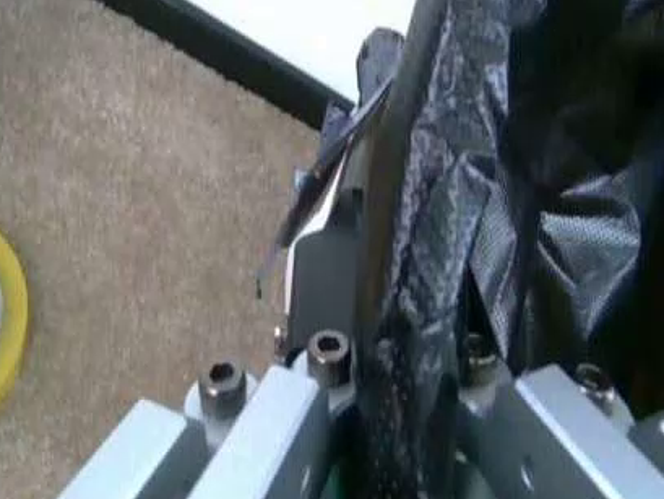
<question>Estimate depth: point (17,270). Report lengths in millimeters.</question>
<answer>roughly 396 millimeters</answer>
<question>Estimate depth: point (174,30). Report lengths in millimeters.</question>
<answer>roughly 539 millimeters</answer>
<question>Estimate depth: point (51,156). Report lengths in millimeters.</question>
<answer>roughly 469 millimeters</answer>
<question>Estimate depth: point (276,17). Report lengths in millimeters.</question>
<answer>roughly 509 millimeters</answer>
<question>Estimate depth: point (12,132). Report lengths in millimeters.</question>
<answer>roughly 458 millimeters</answer>
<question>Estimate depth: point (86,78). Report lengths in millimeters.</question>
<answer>roughly 503 millimeters</answer>
